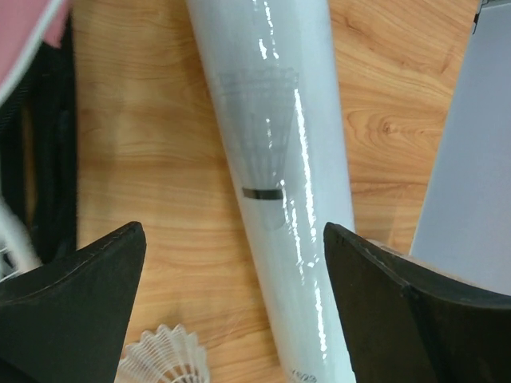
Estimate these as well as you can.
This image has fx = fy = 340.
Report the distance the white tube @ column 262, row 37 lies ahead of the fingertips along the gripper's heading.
63 mm

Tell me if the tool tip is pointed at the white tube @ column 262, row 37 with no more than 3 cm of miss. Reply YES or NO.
NO

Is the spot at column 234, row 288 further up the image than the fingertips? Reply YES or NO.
NO

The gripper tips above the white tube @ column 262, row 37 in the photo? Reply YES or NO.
NO

